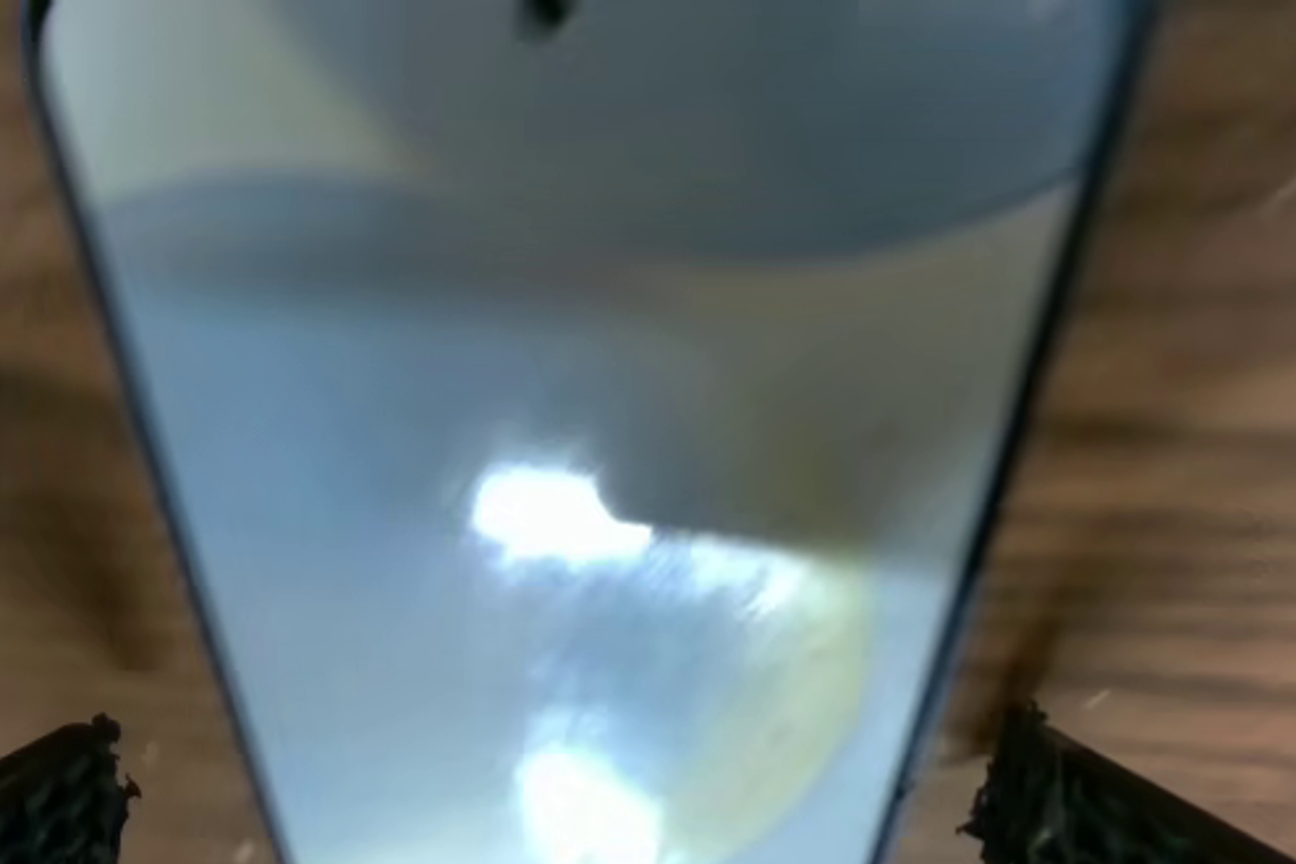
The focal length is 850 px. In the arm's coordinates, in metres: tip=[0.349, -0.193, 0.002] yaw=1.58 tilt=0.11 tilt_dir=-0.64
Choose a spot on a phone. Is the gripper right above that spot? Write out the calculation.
Phone: pixel (585, 273)
Spot straight below the gripper: (517, 771)
Offset right in the image ≈ 0.006 m
Offset up in the image ≈ 0.058 m
Image right, in the arm's axes = (cos(yaw), sin(yaw)) = (cos(1.58), sin(1.58)) = (-0.009, 1.000)
Image up, in the arm's axes = (-sin(yaw), cos(yaw)) = (-1.000, -0.009)
Move = offset right × image right + offset up × image up = 0.006 × (-0.009, 1.000) + 0.058 × (-1.000, -0.009) = (-0.058, 0.005) m
Goal = tip + move = (0.349, -0.193) + (-0.058, 0.005) = (0.291, -0.188) m
Distance to move = √((-0.058)² + 0.005²) = 0.058 m
Lined up (within 0.02 m)? 0.058 ≥ 0.02, so no
